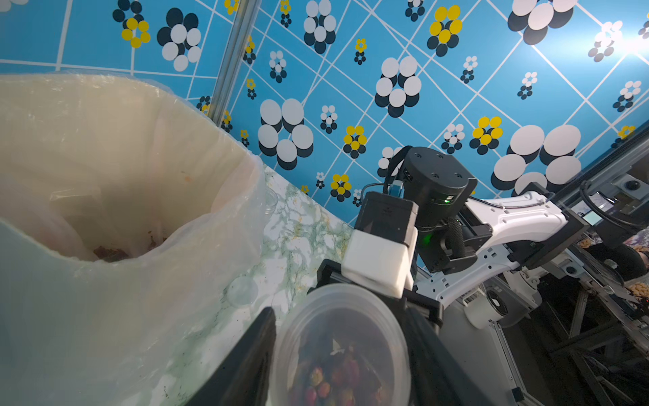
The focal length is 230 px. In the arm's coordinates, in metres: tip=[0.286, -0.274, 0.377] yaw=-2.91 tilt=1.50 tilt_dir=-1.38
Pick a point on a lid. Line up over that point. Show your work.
Lid: pixel (341, 351)
Spot straight below the gripper: (321, 333)
Gap right in the image ≈ 0.009 m
Gap up in the image ≈ -0.005 m
Image right, in the arm's axes = (cos(yaw), sin(yaw)) = (cos(-2.91), sin(-2.91)) = (-0.973, -0.230)
Image up, in the arm's axes = (-sin(yaw), cos(yaw)) = (0.230, -0.973)
Move = gap right × image right + gap up × image up = 0.009 × (-0.973, -0.230) + (-0.005) × (0.230, -0.973) = (-0.010, 0.003) m
New position = tip + move = (0.286, -0.274) + (-0.010, 0.003) = (0.276, -0.271) m
Length of the move = √((-0.010)² + 0.003²) = 0.010 m
Lined up before moving (within 0.02 m)? 0.010 < 0.02, so yes
